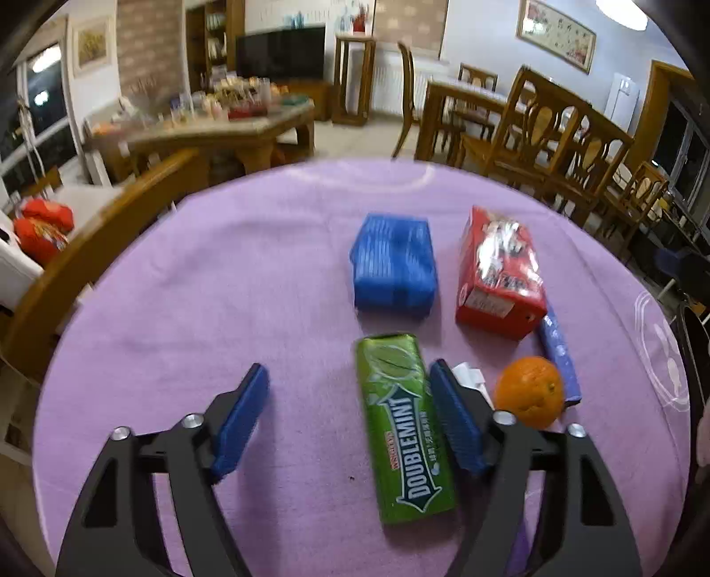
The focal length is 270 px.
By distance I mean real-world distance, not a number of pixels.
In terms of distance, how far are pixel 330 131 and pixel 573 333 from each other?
2953 millimetres

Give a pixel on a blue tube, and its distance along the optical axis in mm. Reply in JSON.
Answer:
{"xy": [559, 360], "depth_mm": 122}

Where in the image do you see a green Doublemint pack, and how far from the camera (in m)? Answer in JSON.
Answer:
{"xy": [406, 431], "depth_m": 0.092}

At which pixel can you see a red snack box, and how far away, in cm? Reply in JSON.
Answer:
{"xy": [499, 271], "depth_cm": 12.7}

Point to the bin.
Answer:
(697,337)

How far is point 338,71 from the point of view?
2.248m

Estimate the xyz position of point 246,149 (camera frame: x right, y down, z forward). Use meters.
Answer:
(-0.585, -0.856, 1.343)

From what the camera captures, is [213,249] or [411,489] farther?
[213,249]

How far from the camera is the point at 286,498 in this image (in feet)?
0.283

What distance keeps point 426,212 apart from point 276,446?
0.198 meters

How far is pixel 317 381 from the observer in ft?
0.401

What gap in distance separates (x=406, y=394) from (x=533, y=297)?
84mm

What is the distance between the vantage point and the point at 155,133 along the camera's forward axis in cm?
139.1

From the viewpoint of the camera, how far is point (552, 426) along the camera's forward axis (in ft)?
0.344

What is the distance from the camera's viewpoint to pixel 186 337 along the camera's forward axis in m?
0.127

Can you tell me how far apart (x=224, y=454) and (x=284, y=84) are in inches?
137.01

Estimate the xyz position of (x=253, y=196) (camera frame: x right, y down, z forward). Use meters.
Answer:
(-0.080, -0.085, 0.210)

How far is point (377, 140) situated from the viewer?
235.1cm

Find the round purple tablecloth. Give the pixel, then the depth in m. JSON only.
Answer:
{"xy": [222, 275], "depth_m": 0.158}

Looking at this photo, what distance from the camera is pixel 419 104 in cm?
235.3

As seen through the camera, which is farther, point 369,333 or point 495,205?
point 495,205

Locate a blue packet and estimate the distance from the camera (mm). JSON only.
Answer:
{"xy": [393, 266], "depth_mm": 141}

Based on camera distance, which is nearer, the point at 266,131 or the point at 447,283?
the point at 447,283
